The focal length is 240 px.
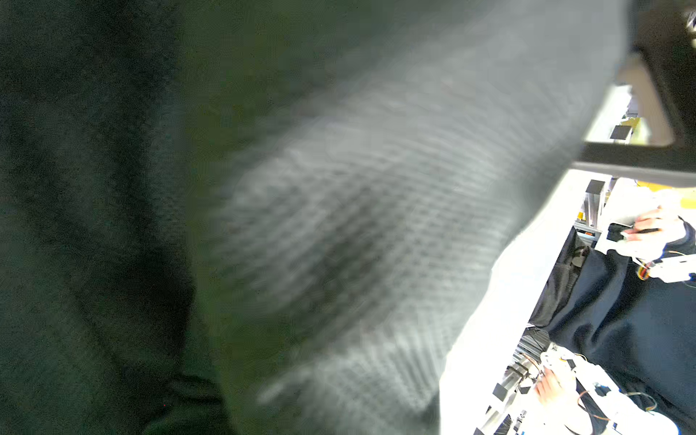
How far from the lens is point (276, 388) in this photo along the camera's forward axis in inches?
2.33

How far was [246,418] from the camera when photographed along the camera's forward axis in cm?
5.9

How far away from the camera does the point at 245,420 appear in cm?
5.9

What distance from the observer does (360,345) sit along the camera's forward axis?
0.194ft

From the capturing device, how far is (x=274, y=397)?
63mm

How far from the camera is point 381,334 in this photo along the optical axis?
0.197 feet

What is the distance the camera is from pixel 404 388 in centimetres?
6.5

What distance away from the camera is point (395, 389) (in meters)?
0.064

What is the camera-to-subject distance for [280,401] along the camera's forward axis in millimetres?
63
